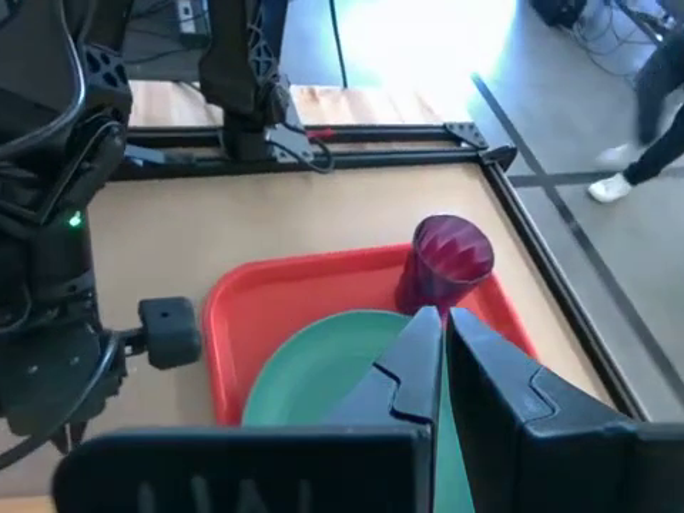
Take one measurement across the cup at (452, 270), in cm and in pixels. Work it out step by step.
Actual size ≈ 8.2 cm
Endpoints: (408, 257), (481, 280)
Apparent size = √((481 − 408)² + (280 − 257)²) = 77 px
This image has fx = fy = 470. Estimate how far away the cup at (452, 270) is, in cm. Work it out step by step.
Distance = focal length × actual size ÷ apparent size = 470 × 8.2 ÷ 77 = 50.1 cm
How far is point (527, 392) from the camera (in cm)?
6.8
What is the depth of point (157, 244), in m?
0.51
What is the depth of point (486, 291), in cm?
59.6
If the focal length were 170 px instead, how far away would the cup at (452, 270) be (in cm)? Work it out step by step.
Distance = focal length × actual size ÷ apparent size = 170 × 8.2 ÷ 77 = 18.1 cm
